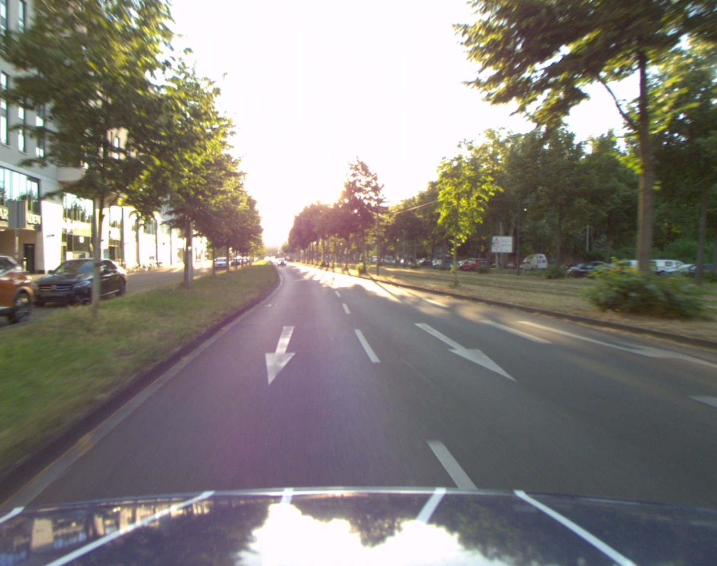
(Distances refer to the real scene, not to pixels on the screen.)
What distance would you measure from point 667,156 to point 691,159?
109 centimetres

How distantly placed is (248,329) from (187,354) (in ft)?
11.1

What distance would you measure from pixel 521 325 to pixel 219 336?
7093 millimetres

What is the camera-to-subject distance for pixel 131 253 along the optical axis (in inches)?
1947

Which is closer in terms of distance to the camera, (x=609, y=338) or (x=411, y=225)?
(x=609, y=338)

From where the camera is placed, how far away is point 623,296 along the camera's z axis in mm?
10708

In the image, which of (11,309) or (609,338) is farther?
(609,338)

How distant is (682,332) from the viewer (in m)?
9.48

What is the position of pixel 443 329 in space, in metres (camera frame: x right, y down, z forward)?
(1.80, 1.05, 10.74)

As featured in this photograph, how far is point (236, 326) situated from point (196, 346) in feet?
10.5

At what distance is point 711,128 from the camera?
20.8 m

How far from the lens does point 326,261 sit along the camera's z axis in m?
69.0

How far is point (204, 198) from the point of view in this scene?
19173 millimetres

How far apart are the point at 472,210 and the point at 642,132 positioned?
959 cm

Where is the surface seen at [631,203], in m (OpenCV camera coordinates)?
(21.72, -6.66, 40.75)

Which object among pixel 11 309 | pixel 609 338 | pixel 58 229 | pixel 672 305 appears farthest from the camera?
pixel 58 229

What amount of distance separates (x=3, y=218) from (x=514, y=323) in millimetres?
29033

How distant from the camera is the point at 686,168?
2394 cm

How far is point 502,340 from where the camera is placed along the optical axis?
951 cm

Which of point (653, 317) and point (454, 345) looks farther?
point (653, 317)

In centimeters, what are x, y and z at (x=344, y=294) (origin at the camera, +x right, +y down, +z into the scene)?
(-87, 50, 2053)

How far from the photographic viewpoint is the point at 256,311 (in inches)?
563

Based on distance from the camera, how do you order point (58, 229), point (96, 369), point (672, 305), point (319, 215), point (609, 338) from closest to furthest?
point (96, 369) → point (609, 338) → point (672, 305) → point (58, 229) → point (319, 215)
